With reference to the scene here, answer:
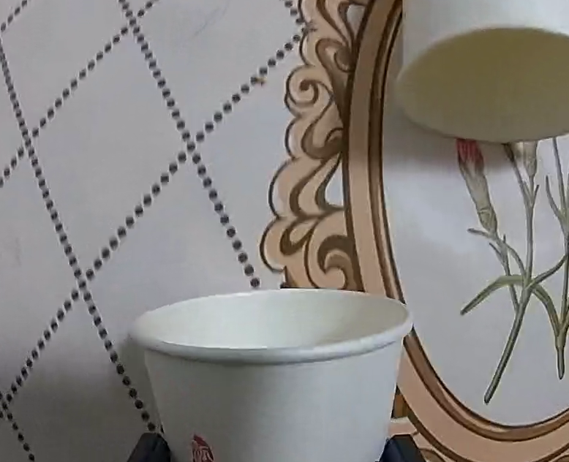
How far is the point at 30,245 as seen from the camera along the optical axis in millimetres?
154

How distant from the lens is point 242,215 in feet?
0.51

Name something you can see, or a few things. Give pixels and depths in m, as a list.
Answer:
- white paper cup [270,453]: 0.086 m

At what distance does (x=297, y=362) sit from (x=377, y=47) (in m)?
0.13

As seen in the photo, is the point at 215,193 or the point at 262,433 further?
the point at 215,193

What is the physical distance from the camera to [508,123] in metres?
0.14

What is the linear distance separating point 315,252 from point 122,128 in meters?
0.09

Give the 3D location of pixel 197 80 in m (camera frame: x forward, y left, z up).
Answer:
(0.161, 0.032, 0.057)

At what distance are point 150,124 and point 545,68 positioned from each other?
132 mm

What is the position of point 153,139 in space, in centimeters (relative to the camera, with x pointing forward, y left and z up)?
(15.9, 4.7, 3.5)

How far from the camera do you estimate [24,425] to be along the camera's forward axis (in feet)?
0.48

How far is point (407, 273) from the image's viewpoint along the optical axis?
0.513 feet

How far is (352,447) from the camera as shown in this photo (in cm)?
9.2

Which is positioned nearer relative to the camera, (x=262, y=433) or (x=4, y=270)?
(x=262, y=433)

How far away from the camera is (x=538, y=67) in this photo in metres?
0.11

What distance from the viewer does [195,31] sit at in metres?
0.16

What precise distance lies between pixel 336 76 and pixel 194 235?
78 millimetres
